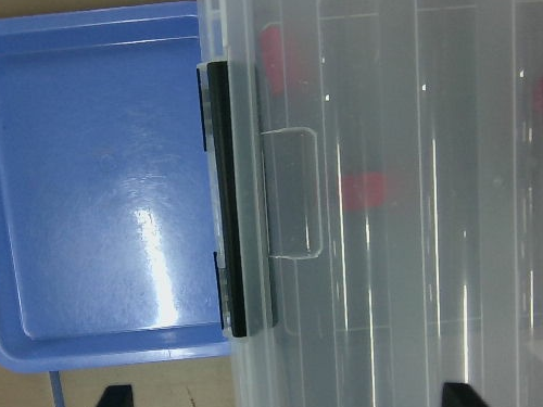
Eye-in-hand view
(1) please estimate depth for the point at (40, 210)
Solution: Roughly 19.2 inches.
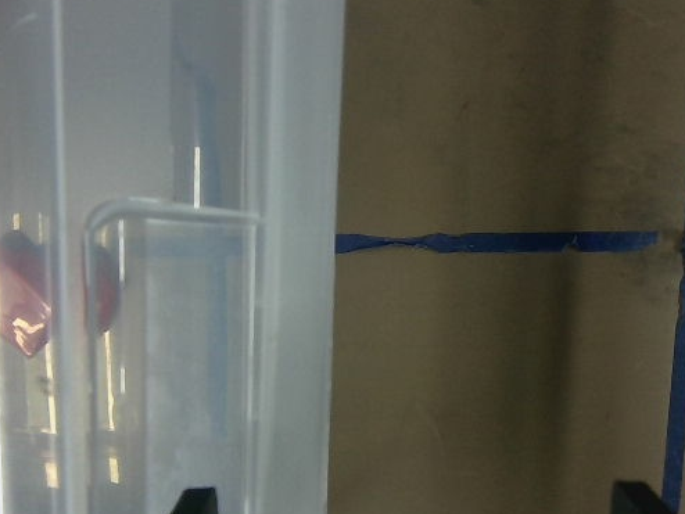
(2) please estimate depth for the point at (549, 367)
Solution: Roughly 12.9 inches.
